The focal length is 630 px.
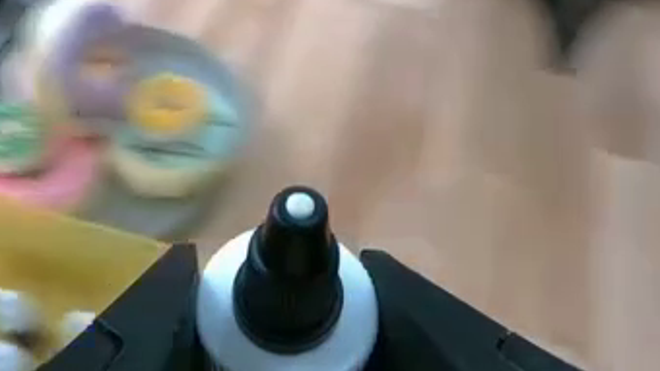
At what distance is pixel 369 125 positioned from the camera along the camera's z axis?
43.3 cm

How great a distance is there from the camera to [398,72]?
0.467m

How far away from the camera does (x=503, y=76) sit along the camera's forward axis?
0.471 metres

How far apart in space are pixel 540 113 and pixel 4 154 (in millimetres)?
347

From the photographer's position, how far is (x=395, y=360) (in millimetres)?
87

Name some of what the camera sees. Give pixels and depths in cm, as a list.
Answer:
- food coloring bottle (282,329): 8.2 cm

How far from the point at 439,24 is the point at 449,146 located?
12.6 cm

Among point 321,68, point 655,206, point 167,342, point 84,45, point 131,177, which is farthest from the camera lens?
point 321,68

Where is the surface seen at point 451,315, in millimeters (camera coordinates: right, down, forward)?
(15, 17, 84)

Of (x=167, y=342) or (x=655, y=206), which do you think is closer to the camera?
(x=167, y=342)

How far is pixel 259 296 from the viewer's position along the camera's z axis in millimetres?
81

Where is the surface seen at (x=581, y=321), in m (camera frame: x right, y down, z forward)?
(0.132, 0.072, 0.357)

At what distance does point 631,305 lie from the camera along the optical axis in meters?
0.366

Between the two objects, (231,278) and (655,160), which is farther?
(655,160)

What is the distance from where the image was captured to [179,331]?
0.073 meters

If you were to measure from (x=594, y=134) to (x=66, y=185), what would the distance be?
340mm

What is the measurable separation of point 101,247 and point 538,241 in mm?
248

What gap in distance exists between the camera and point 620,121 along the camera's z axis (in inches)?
17.80
